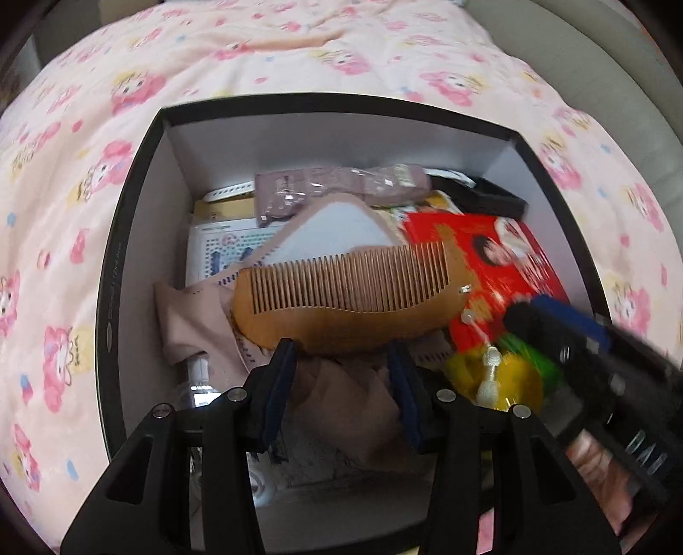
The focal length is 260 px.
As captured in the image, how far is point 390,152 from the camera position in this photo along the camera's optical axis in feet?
0.62

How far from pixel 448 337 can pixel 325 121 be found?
0.15m

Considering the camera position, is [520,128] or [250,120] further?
[520,128]

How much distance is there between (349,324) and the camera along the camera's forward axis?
0.12 m

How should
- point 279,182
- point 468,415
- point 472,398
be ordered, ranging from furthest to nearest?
point 279,182 > point 472,398 > point 468,415

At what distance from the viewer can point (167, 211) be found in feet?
0.45

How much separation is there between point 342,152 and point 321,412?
173 mm

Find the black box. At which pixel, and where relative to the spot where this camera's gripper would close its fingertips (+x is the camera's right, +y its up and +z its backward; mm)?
[124, 239], offset (-97, 53, 43)

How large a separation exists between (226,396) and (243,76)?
0.37m

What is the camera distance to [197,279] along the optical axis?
5.76 inches

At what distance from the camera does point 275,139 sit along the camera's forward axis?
0.16m

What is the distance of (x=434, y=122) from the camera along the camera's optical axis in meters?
0.17

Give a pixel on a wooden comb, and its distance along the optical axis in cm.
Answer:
(346, 295), 12.1 cm

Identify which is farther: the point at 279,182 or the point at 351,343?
the point at 279,182

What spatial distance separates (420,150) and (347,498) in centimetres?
24.9

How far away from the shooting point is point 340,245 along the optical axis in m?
0.13

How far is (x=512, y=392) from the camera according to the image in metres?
0.10

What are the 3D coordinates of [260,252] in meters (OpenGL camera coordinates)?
(-0.042, 0.014, -0.133)

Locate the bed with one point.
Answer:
[64,171]

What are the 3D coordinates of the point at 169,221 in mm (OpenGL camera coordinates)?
(-109, 37, -140)
